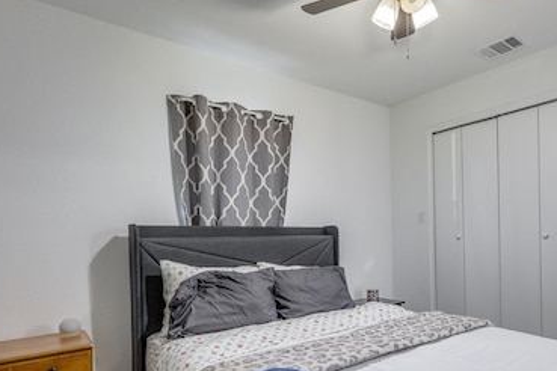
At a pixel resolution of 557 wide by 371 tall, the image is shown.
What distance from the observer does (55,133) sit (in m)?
2.54

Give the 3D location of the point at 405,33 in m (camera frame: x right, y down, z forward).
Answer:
(0.71, -0.81, 2.20)

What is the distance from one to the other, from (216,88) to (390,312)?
211 centimetres

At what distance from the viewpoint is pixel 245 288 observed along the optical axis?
2362mm

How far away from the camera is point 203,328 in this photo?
2.12 m

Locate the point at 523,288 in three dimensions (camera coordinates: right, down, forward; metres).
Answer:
(2.05, 0.86, 2.95)

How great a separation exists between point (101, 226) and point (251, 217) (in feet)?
3.45

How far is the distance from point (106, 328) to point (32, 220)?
77cm

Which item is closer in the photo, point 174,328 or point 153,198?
point 174,328

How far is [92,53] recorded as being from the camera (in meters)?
2.73

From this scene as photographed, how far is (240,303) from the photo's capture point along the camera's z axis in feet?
7.48

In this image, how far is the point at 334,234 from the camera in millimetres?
3413

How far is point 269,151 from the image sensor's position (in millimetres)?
3286

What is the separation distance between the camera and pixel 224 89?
126 inches

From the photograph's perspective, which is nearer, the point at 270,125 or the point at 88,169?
the point at 88,169

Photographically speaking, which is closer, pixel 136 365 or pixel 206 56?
pixel 136 365

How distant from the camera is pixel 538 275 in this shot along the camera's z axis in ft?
9.37

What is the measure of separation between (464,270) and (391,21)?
2.42 m

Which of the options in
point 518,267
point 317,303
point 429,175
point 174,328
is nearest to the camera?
point 174,328

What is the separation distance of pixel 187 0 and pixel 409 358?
7.63 ft

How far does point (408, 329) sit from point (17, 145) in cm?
241

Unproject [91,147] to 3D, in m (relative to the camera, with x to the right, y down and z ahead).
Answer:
(-1.16, -0.21, 2.63)

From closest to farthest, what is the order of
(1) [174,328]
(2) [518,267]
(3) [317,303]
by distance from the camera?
(1) [174,328] → (3) [317,303] → (2) [518,267]
